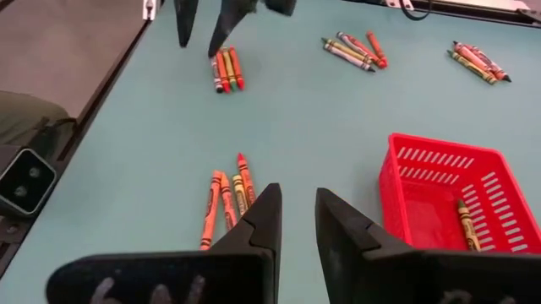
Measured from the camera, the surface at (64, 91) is 1.418 metres away.
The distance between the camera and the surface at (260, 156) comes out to 0.297 metres.
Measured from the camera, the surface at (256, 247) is 0.060 metres away.
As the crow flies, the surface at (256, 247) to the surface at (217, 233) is 0.195 metres.
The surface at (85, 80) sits 1.482 metres from the camera.
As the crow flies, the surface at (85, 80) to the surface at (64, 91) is 0.119 metres.
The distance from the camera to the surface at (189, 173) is 0.275 metres.
